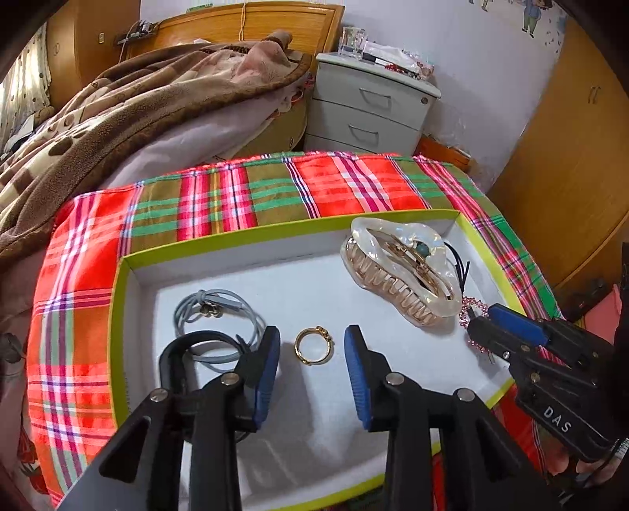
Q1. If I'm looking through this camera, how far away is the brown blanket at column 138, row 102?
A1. 27.2cm

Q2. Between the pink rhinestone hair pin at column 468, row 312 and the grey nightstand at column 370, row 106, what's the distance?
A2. 73.6cm

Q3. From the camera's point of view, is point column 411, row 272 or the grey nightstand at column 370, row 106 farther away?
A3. the grey nightstand at column 370, row 106

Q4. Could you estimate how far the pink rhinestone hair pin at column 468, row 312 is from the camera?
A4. 16.5cm

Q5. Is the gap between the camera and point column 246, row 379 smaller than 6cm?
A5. nope

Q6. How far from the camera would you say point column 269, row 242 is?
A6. 15.5cm

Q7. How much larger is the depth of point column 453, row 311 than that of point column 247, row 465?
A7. 3.7cm

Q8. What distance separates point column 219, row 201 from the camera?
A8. 19.4cm

